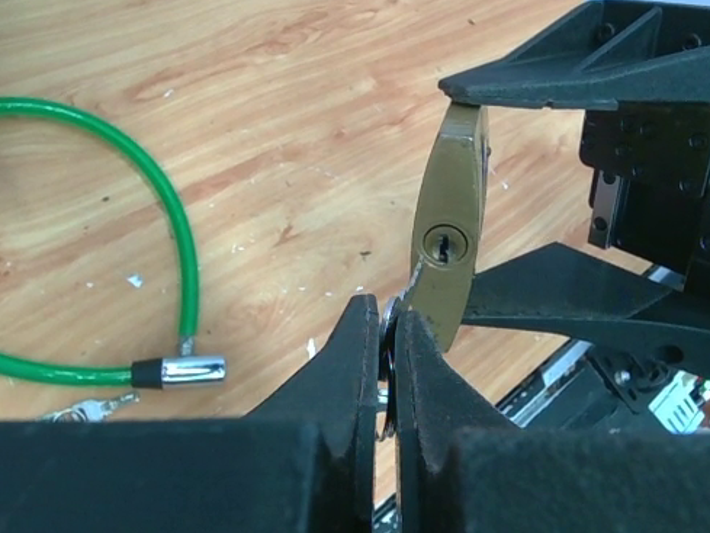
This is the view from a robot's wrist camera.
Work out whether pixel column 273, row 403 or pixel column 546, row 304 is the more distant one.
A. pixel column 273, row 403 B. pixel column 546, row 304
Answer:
B
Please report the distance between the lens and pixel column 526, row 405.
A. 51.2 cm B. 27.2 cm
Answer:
A
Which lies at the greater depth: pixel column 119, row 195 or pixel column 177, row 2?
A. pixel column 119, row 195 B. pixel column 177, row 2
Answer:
B
